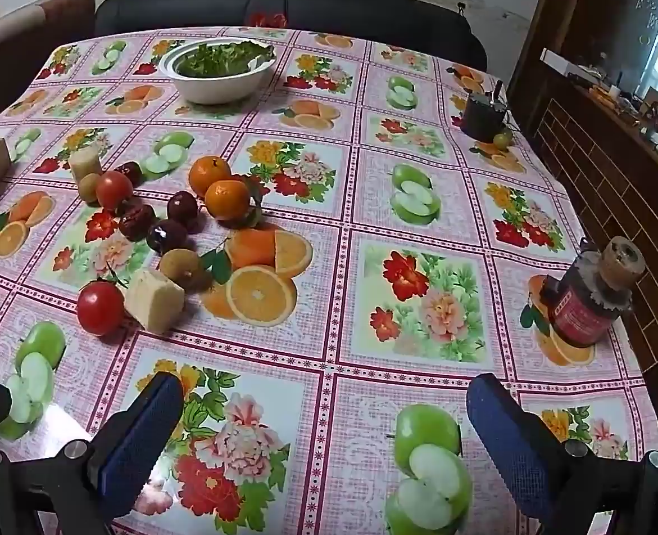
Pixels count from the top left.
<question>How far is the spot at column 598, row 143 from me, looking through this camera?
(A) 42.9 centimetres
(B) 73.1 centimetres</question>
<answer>B</answer>
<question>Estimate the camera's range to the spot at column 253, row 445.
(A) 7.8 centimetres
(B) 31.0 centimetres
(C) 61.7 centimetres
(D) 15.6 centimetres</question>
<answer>D</answer>
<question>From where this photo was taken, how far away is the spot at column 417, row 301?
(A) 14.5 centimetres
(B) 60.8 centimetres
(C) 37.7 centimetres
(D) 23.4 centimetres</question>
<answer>D</answer>
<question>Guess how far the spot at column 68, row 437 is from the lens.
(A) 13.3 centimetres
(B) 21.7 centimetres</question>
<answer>A</answer>
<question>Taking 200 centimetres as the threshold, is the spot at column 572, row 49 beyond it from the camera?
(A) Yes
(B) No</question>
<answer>B</answer>
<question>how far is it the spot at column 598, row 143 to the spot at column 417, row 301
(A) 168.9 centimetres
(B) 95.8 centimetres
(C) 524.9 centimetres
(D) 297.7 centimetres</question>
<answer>B</answer>
